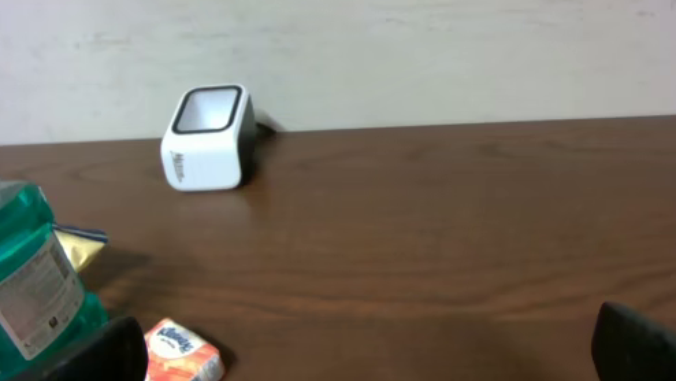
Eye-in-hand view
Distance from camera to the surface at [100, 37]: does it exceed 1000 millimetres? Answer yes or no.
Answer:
No.
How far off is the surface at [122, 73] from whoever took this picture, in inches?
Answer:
24.3 inches.
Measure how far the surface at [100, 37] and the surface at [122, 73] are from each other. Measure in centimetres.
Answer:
Best guess: 5.0 centimetres.
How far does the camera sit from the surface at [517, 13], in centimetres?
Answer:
50.2 centimetres.
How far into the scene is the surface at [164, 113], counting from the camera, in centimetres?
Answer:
It's about 63.9 centimetres away.
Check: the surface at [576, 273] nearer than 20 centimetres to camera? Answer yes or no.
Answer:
No.
